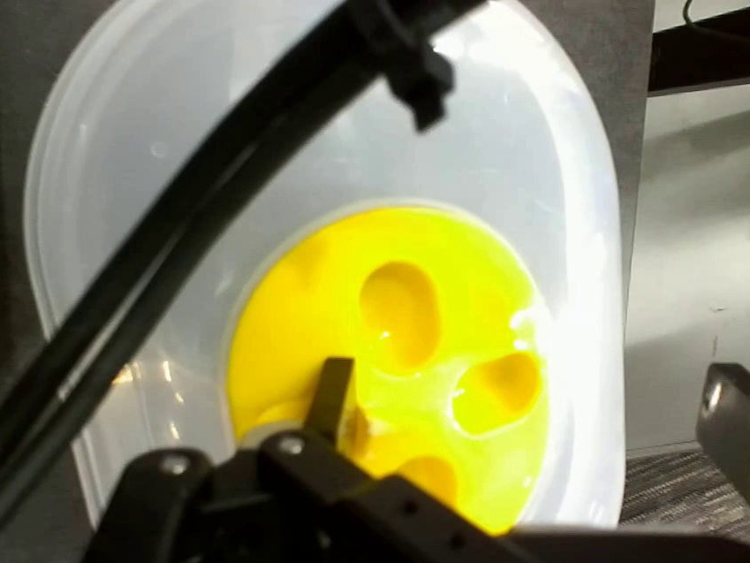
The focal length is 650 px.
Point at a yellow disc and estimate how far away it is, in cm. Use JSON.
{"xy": [401, 292], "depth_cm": 17.9}
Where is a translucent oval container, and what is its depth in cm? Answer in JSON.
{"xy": [511, 164], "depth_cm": 27.3}
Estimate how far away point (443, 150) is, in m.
0.260
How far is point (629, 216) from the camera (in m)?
0.309
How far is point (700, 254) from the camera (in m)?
1.407
